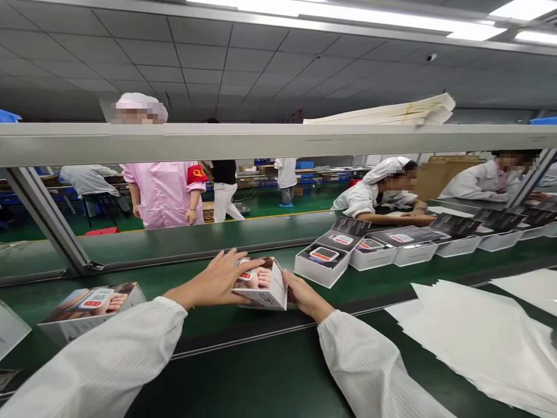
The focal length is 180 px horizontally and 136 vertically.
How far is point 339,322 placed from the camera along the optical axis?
34.3 cm

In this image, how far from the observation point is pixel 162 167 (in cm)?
98.4

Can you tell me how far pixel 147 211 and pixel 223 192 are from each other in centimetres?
94.7

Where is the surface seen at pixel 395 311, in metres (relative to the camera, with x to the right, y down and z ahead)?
(0.269, 0.319, 0.465)

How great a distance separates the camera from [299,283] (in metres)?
0.404

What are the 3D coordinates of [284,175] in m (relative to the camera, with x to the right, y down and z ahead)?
(0.079, -0.779, 3.209)

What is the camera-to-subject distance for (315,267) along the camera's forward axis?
1.735ft

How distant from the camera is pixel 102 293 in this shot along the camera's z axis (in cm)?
32.3

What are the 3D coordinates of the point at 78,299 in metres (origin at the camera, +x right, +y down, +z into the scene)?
(-0.391, 0.236, 0.306)

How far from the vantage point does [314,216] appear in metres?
1.328

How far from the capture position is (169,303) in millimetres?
252

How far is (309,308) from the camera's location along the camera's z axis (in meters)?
0.386

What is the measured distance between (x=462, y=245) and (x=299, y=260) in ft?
2.030

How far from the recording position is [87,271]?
21.03 inches

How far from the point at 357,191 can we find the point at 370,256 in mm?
677
